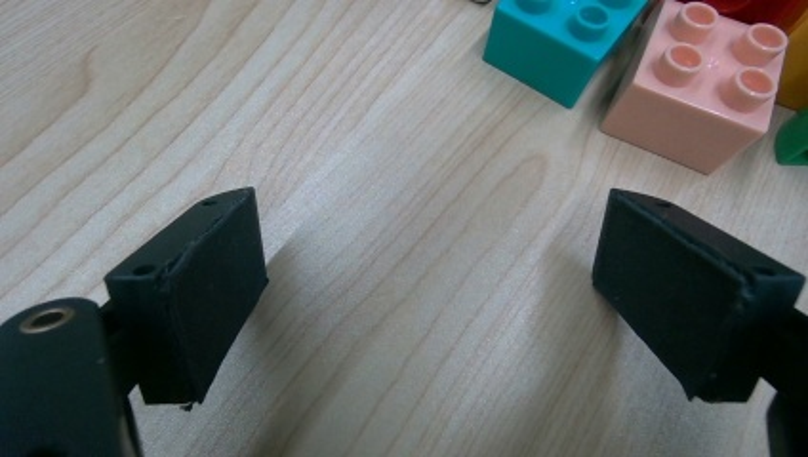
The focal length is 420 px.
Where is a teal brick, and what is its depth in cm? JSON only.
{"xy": [561, 37], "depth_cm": 10.8}
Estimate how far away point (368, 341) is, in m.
0.10
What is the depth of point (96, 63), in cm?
12.6
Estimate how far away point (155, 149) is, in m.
0.12
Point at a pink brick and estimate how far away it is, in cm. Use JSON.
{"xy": [700, 86], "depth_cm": 10.2}
